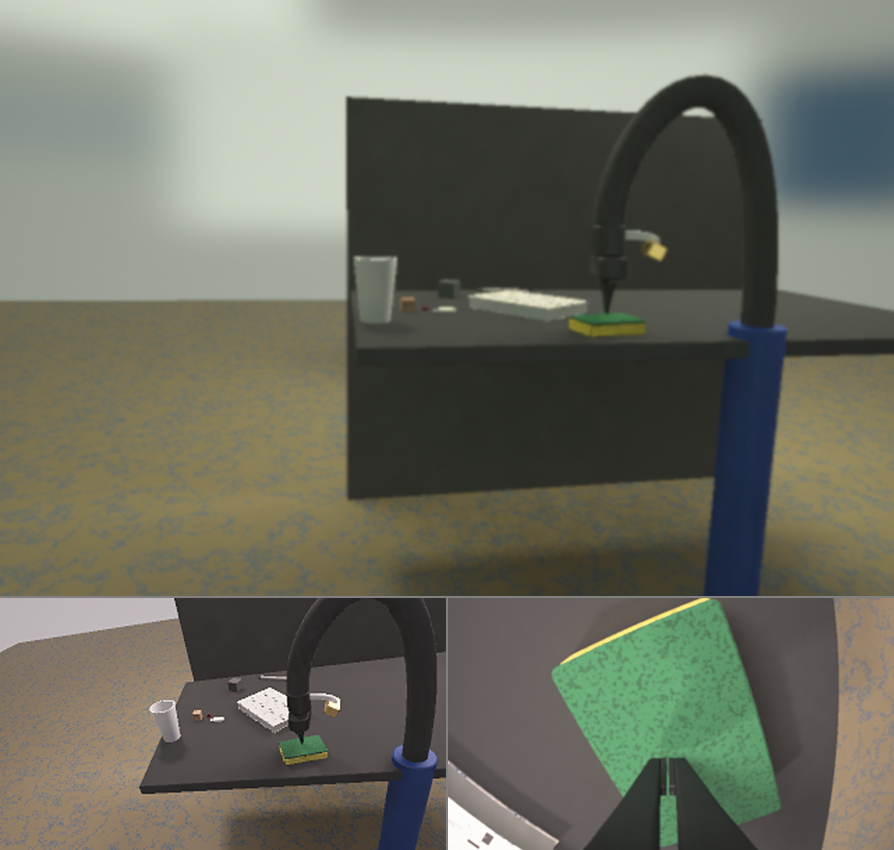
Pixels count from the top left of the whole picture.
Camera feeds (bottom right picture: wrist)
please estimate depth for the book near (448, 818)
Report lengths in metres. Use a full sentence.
In this image, the depth of the book near (448, 818) is roughly 0.148 meters.

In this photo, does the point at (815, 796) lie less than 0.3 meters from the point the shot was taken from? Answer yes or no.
Yes.

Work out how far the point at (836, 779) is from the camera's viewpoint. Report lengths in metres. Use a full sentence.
The point at (836, 779) has a depth from the camera of 0.984 meters.

